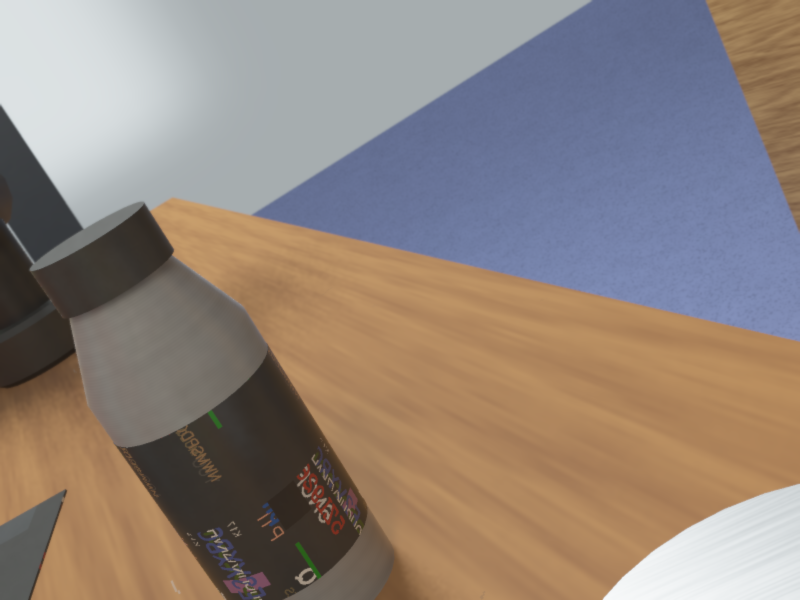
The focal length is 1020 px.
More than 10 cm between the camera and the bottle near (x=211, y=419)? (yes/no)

Yes

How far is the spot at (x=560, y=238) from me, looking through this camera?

254.3 cm

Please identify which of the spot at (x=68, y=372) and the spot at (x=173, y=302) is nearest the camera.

The spot at (x=173, y=302)

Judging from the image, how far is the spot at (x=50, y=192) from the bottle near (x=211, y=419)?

248.4 cm

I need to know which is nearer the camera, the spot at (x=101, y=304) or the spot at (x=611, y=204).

The spot at (x=101, y=304)

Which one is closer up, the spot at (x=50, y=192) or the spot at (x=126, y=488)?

The spot at (x=126, y=488)

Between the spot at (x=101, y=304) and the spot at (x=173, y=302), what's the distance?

1.6 cm

